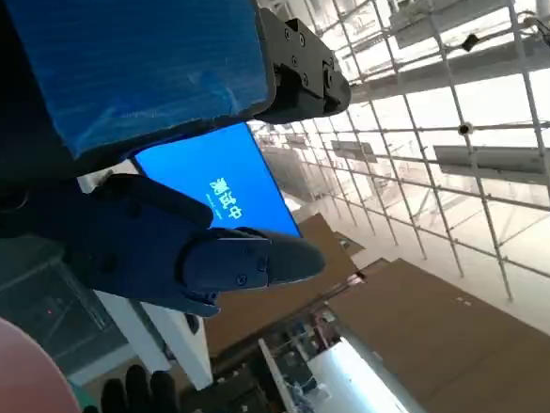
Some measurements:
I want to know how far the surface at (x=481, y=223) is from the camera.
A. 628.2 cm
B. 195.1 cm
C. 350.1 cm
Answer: C
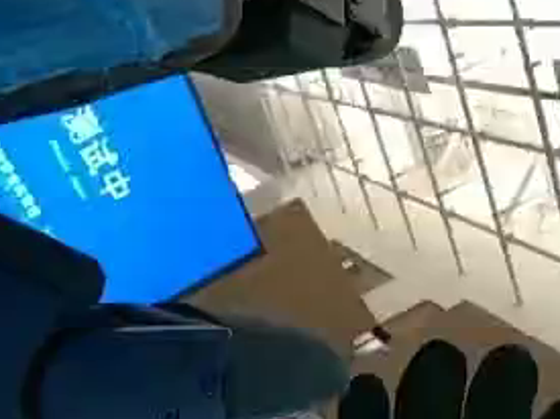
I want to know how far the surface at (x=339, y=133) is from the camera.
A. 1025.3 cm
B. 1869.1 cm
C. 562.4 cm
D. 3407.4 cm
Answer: C
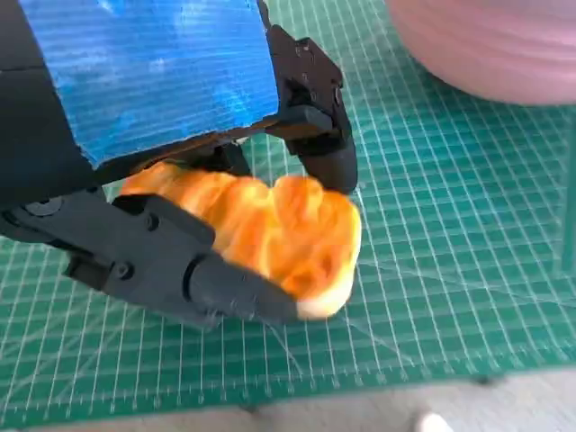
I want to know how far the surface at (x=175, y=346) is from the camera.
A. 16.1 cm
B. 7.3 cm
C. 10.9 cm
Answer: A
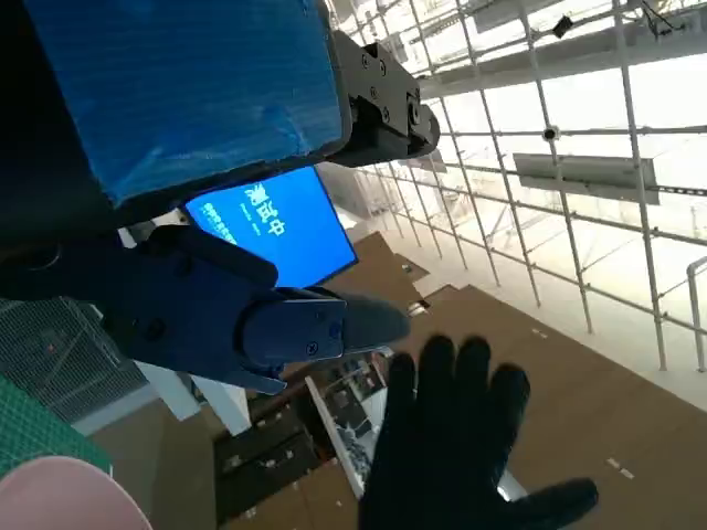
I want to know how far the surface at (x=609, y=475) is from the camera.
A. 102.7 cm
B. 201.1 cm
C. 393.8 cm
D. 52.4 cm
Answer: B
